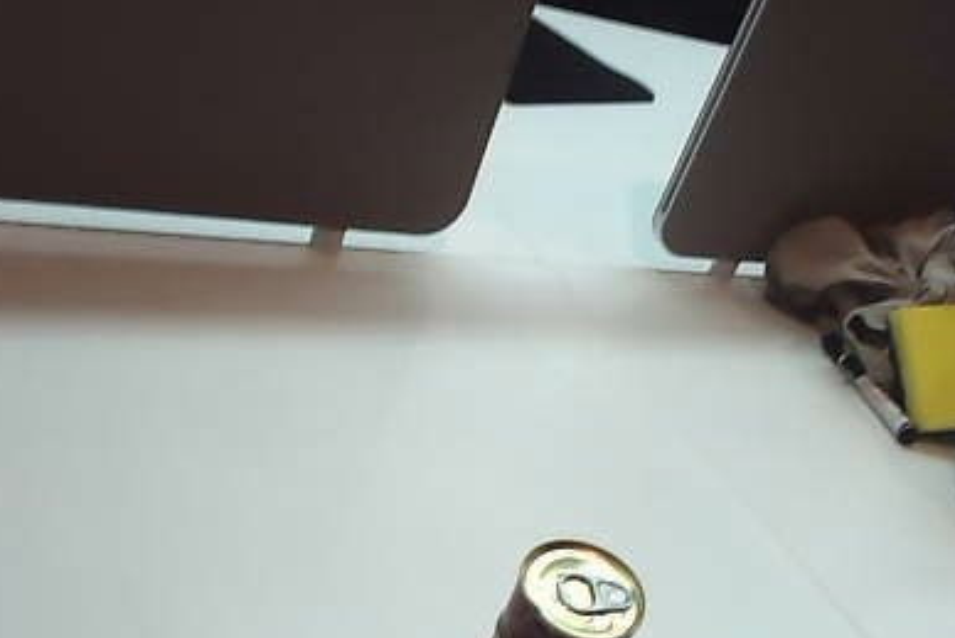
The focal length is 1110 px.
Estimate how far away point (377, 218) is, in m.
0.819
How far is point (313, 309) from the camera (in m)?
0.761
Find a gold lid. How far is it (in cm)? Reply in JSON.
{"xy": [584, 592], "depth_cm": 45.4}
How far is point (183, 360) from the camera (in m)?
0.667
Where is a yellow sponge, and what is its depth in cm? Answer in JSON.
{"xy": [941, 338], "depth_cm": 91.4}
